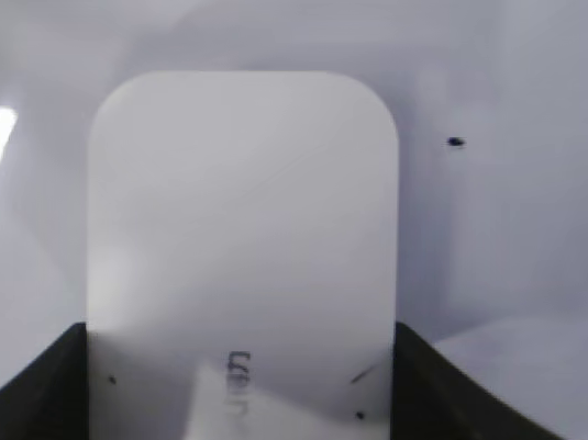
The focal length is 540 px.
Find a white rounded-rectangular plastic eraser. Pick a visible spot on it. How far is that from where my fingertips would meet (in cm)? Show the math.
Where the fingertips would meet: at (235, 356), depth ≈ 12.1 cm
White rounded-rectangular plastic eraser: at (242, 233), depth ≈ 10.4 cm
Ahead = object depth − fingertip depth = 10.4 − 12.1 = -1.7 cm
Right of the fingertips ≈ 0.1 cm
Down from the fingertips ≈ -2.7 cm
Total distance = √(ahead² + right² + down²) = √((-1.7)² + 0.1² + (-2.7)²) = 3.2 cm
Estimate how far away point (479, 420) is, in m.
0.08
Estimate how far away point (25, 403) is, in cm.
8.4
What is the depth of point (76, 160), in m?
0.14
